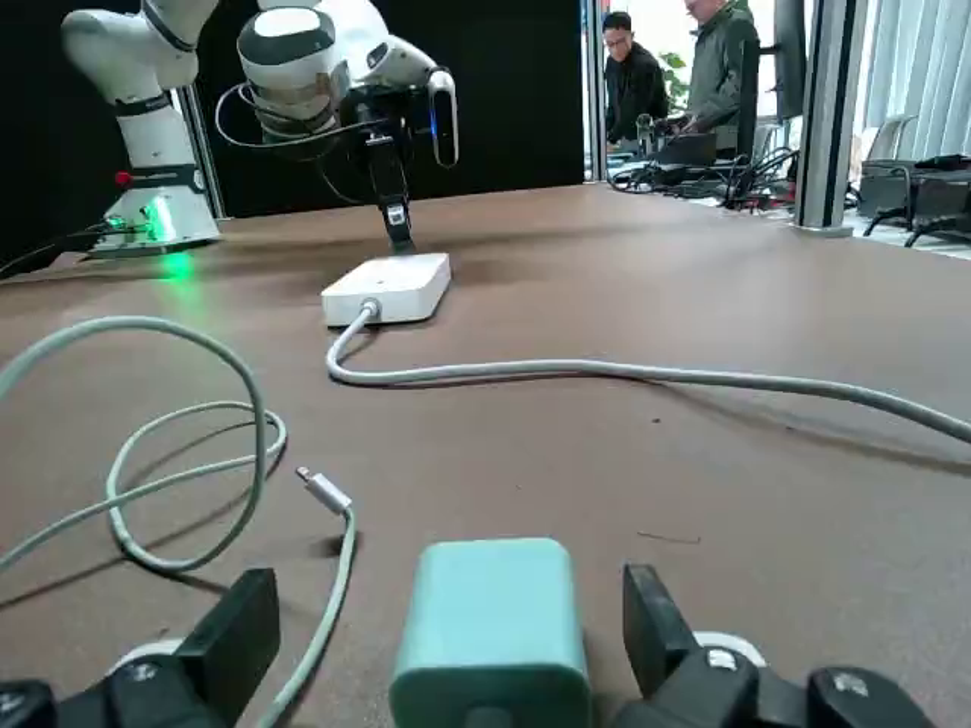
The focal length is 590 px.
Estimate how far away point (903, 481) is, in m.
0.210
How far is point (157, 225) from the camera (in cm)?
106.8
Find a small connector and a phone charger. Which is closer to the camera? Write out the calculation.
Small connector: pixel (326, 489), depth ≈ 21.1 cm
Phone charger: pixel (489, 622), depth ≈ 13.1 cm
Depths: 13.1 < 21.1
Closer to the camera: phone charger
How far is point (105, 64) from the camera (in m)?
0.958
